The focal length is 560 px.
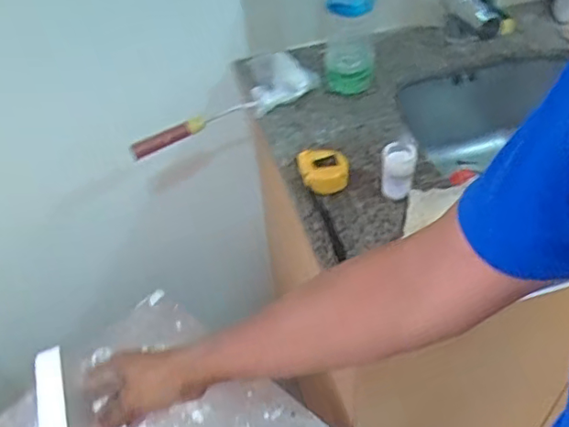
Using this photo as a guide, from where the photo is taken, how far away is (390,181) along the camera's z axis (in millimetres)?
703

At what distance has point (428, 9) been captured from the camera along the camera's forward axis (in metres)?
1.072

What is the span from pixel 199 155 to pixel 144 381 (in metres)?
0.656

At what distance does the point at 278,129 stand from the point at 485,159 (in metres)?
0.457

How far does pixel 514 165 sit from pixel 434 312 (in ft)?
0.437

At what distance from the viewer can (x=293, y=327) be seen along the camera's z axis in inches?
18.85

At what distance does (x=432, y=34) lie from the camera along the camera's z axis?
0.987 m

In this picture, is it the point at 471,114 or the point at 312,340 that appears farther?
the point at 471,114

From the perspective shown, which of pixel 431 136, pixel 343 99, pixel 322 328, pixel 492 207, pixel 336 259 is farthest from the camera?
pixel 431 136

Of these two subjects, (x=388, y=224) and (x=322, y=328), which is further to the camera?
(x=388, y=224)

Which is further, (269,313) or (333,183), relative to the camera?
(333,183)

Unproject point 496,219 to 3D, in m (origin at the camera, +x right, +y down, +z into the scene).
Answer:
(0.126, 0.004, 0.332)

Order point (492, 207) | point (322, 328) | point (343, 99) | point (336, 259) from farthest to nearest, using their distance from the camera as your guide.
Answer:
point (343, 99)
point (336, 259)
point (322, 328)
point (492, 207)

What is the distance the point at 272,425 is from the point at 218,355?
0.356m

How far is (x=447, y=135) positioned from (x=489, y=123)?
3.54 inches

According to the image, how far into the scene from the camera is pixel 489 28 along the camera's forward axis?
2.975ft

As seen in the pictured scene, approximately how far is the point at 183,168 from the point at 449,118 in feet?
1.747

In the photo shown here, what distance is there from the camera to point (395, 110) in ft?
3.046

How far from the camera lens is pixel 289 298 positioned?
0.490m

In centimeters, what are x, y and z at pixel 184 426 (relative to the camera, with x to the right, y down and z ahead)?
(-14.9, 31.7, 83.0)

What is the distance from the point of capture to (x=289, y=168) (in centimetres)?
78.0

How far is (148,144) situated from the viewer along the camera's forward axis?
87.3cm

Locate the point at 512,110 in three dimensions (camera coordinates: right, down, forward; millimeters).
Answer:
(431, -195, 1052)
